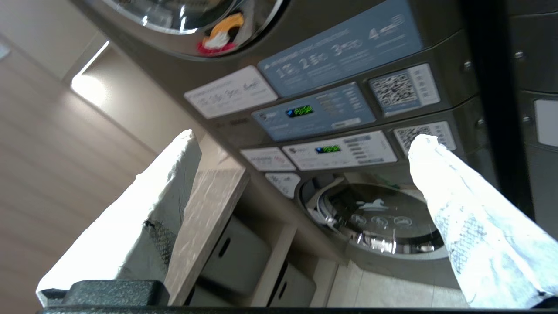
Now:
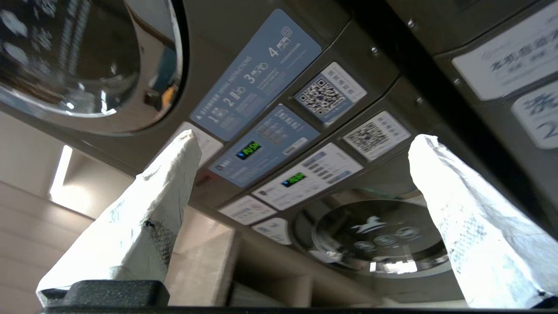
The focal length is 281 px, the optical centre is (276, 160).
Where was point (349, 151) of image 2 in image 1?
[392, 143]
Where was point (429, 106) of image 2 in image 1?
[485, 129]
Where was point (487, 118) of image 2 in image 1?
[530, 157]
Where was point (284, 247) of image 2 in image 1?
[285, 199]
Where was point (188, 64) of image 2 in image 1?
[280, 15]
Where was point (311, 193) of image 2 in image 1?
[338, 165]
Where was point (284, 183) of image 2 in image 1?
[317, 149]
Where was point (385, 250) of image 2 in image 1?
[374, 228]
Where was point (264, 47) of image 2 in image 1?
[367, 27]
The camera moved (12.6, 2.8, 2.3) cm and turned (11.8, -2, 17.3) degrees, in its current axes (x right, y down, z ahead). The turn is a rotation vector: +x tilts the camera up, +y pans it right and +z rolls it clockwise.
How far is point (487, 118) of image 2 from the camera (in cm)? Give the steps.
Same point in image 1: (530, 157)
Lens distortion: too large to triangulate
Depth ~ 50.8 cm
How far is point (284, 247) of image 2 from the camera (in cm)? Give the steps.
Same point in image 1: (285, 199)
Lens distortion: small
With the camera's turn undone = (285, 199) rotated by (-11.8, 2, -17.3) degrees = (316, 254)
Shift in x = 316 - 284 = 32 px
Pixels from centre = 316 - 276 = 40 px
Depth = (focal length * move right - pixels from centre * move ahead) / shift = (281 * 12.6 - 40 * 2.3) / 32 = (3540.6 - 92) / 32 = 3448.6 / 32 = 107.8 cm
